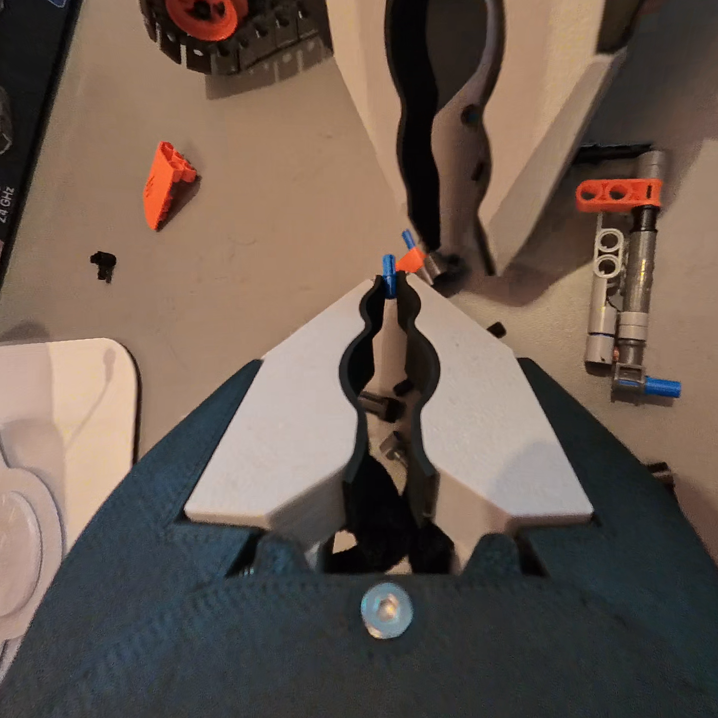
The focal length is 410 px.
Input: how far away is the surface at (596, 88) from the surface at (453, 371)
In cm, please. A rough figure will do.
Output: 6 cm.
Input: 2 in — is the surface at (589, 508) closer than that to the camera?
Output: Nope.
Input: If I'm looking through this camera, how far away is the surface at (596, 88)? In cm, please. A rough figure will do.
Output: 7 cm.
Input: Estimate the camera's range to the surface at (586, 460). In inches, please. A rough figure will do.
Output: 3 in.
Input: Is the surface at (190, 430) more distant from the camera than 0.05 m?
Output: Yep.
